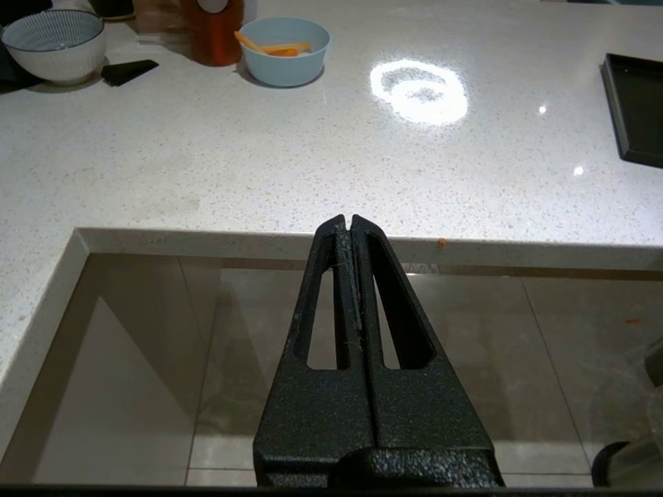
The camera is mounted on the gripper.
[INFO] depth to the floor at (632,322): 146.3cm.
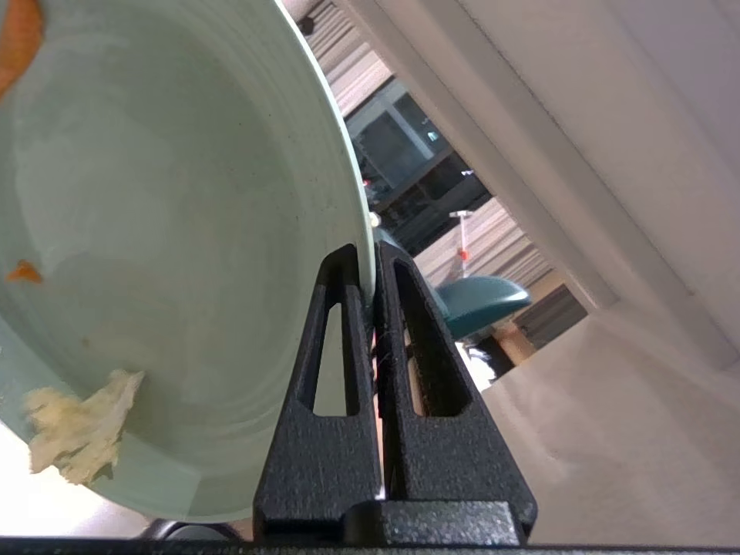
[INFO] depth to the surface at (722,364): 42.9cm.
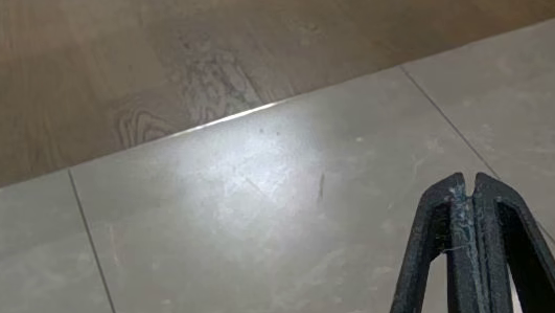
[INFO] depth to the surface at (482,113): 121.3cm.
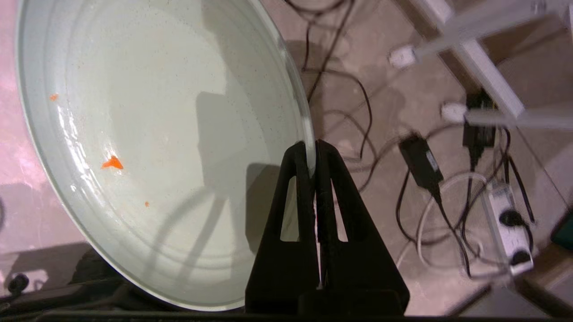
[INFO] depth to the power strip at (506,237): 68.6cm.
